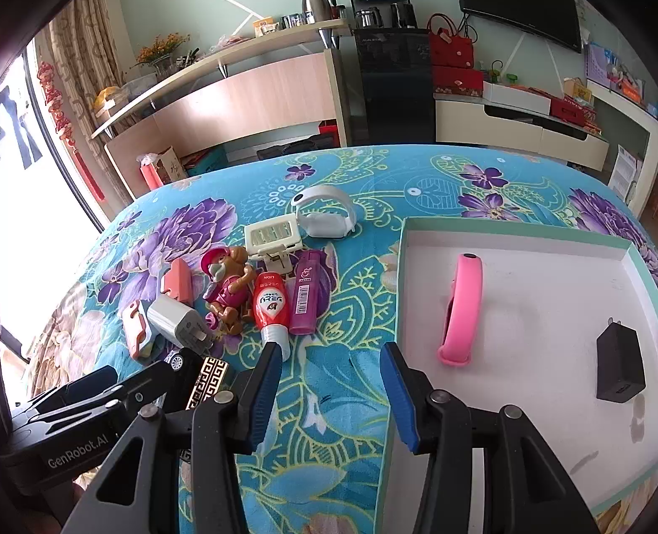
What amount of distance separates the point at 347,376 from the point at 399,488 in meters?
0.079

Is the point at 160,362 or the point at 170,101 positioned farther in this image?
the point at 170,101

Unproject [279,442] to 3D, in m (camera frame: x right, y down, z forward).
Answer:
(-0.030, 0.106, 0.127)

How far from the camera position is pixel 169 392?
12.8cm

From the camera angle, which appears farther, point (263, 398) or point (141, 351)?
point (141, 351)

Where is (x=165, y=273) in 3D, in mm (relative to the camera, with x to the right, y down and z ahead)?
(-175, 4, 235)

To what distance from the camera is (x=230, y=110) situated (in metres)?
1.198

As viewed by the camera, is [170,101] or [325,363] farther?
[170,101]

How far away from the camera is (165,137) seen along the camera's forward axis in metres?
1.299

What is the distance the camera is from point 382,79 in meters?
0.899

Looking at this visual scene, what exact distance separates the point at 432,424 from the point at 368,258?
16.8cm

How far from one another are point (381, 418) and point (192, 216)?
34.6cm

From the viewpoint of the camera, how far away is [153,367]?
0.117 meters

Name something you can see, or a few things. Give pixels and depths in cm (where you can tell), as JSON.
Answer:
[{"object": "white watch band", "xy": [326, 213]}, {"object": "red tube", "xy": [269, 309], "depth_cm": 18.0}, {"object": "cream phone stand", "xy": [273, 240], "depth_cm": 22.6}, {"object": "black charger", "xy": [621, 365]}, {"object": "white tray", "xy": [539, 246], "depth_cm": 17.9}, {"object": "pink band", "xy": [462, 307]}]

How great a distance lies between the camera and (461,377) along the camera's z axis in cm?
13.3

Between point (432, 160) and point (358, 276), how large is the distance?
0.219 m

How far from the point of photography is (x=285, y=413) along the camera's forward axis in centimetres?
14.1

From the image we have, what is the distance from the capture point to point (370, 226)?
250 millimetres
